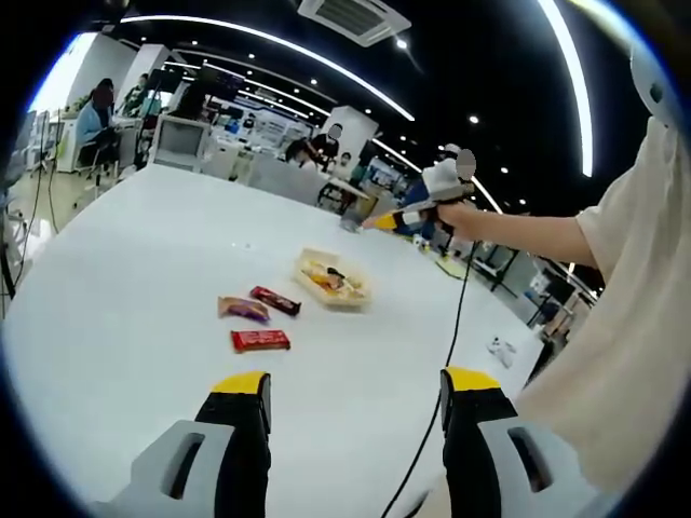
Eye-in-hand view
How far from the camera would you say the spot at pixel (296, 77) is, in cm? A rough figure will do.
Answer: 385
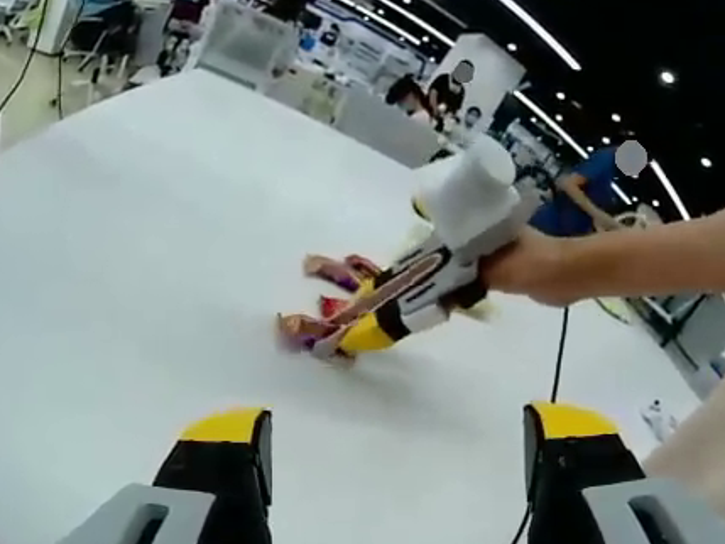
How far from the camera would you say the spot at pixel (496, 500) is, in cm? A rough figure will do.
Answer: 27
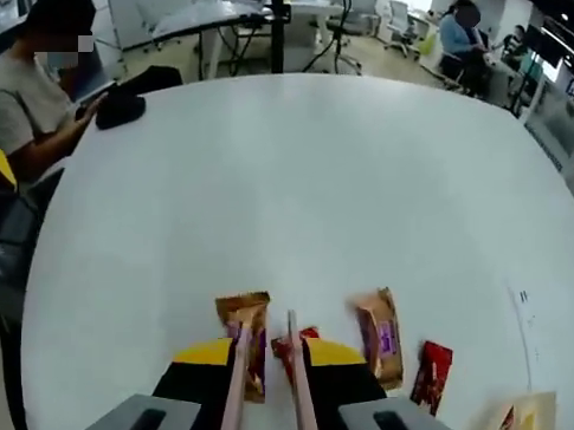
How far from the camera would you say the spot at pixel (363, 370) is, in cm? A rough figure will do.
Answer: 7
